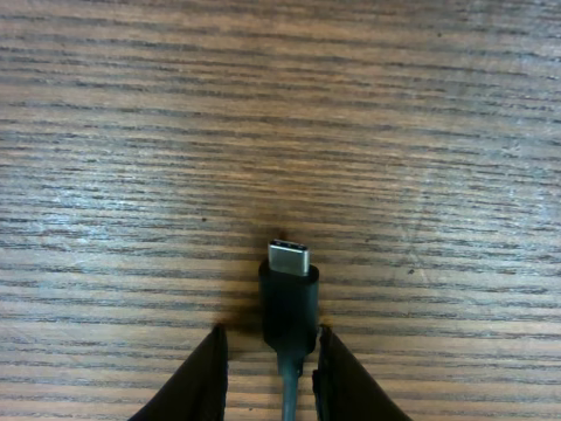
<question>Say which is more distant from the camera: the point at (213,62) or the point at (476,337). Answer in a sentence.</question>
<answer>Out of the point at (213,62) and the point at (476,337), the one further from the camera is the point at (476,337).</answer>
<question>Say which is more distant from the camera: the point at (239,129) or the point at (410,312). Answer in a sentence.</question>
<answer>Out of the point at (239,129) and the point at (410,312), the one further from the camera is the point at (410,312).</answer>
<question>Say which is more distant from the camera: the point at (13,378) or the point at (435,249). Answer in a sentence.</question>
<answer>Out of the point at (13,378) and the point at (435,249), the one further from the camera is the point at (13,378).</answer>
